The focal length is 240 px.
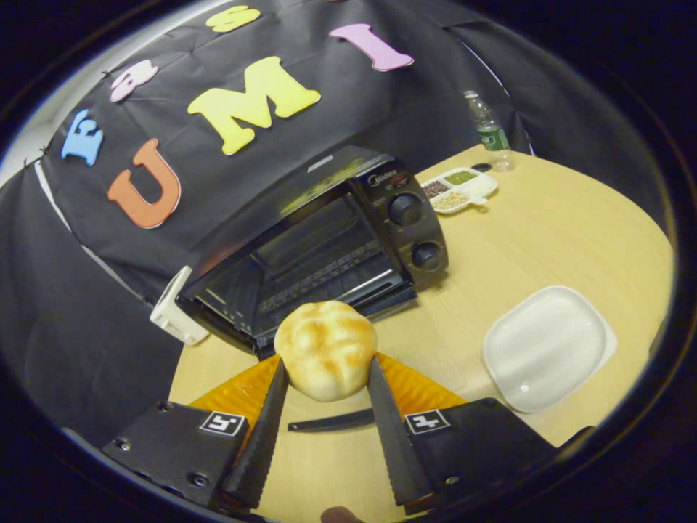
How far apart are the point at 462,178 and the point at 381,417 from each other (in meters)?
0.544

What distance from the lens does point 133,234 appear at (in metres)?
0.571

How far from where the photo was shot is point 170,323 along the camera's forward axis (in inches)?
17.42

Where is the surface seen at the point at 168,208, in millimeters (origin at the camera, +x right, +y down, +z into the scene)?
(-596, -211, 587)

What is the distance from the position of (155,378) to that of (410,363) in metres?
1.014

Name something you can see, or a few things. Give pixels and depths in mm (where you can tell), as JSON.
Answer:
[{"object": "divided snack tray", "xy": [457, 188], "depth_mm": 440}, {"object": "oven", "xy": [308, 247], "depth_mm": 496}, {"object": "white plate", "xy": [545, 349]}, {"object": "golden bread bun", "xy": [326, 341], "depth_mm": 128}, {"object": "thin dark strip", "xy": [330, 420], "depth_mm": 213}, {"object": "water bottle", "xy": [488, 131]}]

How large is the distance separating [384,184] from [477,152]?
1.829ft

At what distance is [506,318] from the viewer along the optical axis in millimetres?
225

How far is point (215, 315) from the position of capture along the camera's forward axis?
283 mm

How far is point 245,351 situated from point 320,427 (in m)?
0.188

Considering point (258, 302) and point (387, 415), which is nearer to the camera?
point (387, 415)

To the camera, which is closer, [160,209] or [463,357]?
[463,357]

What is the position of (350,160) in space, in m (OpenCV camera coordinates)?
(0.005, -0.155, 0.290)

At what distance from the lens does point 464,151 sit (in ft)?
1.962

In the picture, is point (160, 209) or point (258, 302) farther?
point (160, 209)

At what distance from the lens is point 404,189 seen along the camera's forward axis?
227 mm

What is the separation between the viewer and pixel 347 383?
0.114 meters

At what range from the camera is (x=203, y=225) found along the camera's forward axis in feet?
2.162
